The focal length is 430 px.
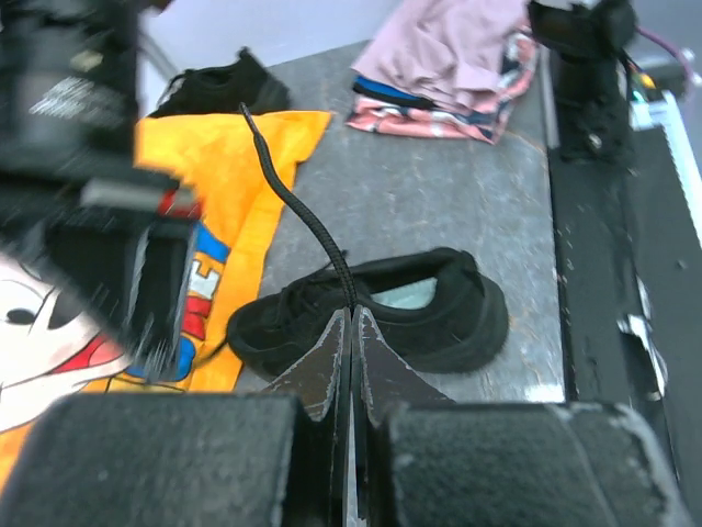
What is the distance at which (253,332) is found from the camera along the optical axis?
420 mm

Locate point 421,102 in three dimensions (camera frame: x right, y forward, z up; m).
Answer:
(0.083, 0.557, 0.211)

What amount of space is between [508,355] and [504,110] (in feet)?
0.95

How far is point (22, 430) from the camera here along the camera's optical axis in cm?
35.4

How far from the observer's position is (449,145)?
0.55 metres

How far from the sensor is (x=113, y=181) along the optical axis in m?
0.17

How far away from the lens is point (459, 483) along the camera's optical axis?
0.03 metres

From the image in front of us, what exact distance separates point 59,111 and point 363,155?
0.46 metres

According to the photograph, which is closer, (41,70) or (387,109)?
(41,70)

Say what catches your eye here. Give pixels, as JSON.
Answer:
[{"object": "lace", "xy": [294, 200]}]

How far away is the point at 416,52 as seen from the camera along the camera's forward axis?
0.57 meters

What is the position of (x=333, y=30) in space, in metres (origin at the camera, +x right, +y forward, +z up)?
(-0.043, 0.773, 0.425)

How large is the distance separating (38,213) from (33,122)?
0.04m

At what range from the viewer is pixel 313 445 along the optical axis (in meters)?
0.04

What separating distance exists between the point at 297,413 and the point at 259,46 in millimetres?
920

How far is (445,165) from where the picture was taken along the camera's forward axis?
1.743 feet

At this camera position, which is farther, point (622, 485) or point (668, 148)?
point (668, 148)

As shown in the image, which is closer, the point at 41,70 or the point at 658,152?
the point at 41,70
